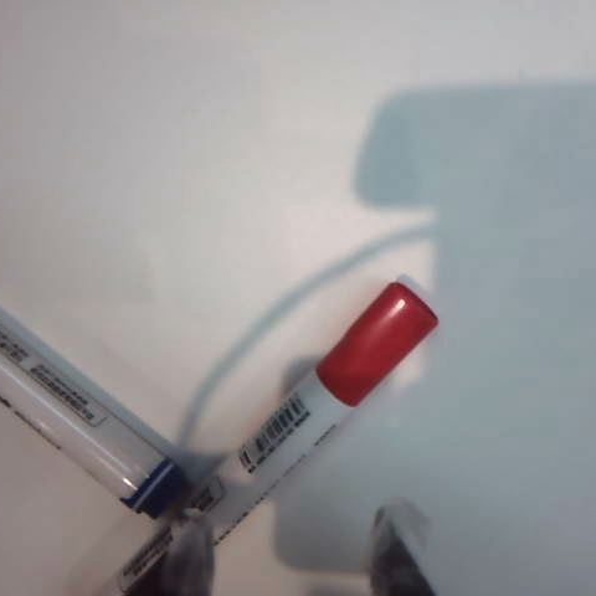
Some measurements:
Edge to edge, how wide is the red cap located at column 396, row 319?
14 mm
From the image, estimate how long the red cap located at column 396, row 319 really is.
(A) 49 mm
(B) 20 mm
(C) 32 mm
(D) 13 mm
(C) 32 mm
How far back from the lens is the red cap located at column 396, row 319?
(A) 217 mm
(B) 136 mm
(B) 136 mm
